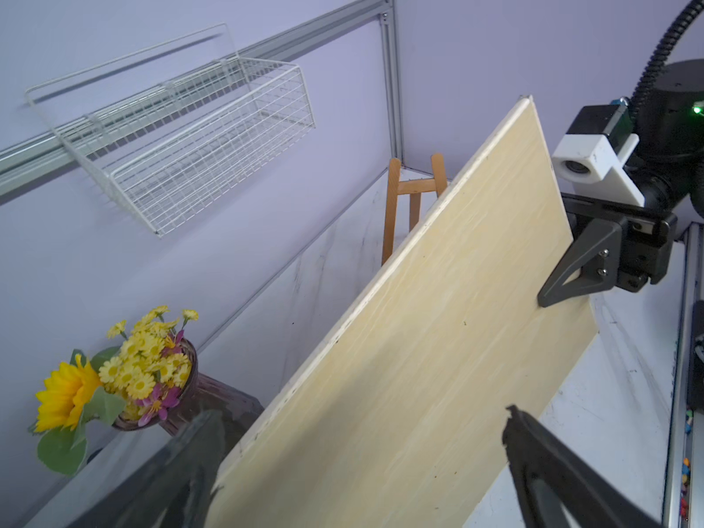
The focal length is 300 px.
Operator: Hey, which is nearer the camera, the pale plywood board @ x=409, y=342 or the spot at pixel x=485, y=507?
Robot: the pale plywood board @ x=409, y=342
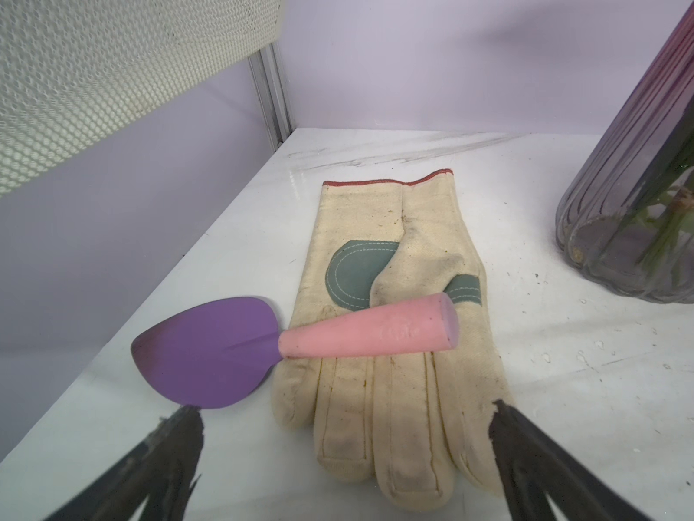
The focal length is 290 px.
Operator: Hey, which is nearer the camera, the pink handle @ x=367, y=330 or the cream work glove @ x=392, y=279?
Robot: the pink handle
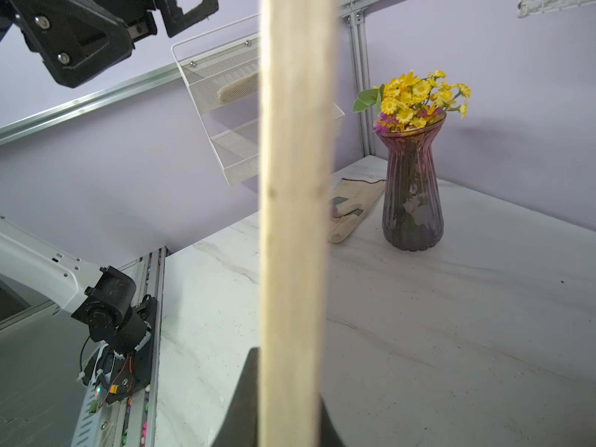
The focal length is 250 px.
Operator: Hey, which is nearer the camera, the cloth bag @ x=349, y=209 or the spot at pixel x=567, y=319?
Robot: the spot at pixel x=567, y=319
